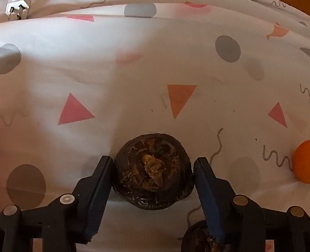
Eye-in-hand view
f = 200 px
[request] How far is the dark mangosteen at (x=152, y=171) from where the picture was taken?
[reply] 102 mm
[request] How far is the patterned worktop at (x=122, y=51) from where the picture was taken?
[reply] 162 mm
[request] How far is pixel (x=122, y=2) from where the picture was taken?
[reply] 193 mm
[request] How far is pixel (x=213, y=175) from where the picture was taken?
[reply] 95 mm
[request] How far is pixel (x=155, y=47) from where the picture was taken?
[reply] 168 mm
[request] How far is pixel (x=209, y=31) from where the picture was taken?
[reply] 179 mm
